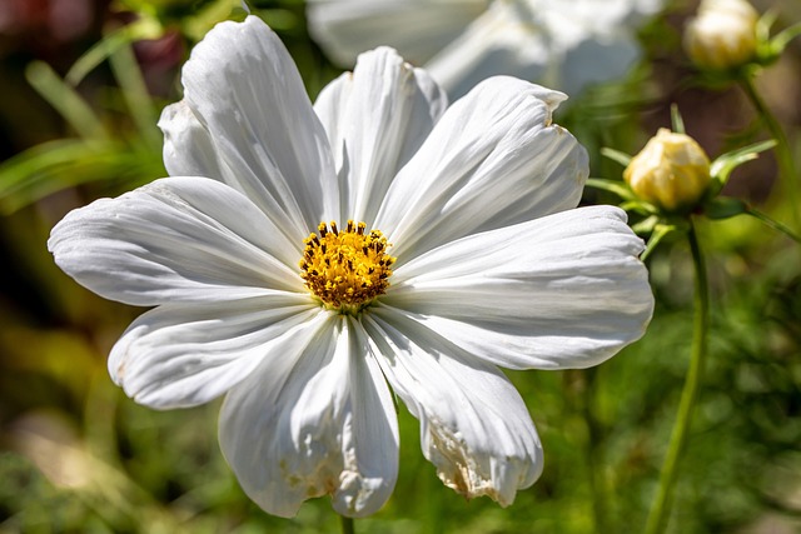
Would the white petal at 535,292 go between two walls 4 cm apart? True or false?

true

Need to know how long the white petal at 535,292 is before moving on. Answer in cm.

~3.3 cm

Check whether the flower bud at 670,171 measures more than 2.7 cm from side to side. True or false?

false

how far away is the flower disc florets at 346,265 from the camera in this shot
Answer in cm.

~20.4 cm

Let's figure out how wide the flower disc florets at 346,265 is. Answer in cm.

~1.1 cm

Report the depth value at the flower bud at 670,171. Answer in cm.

~21.0 cm

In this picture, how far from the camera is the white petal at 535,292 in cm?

~19.3 cm

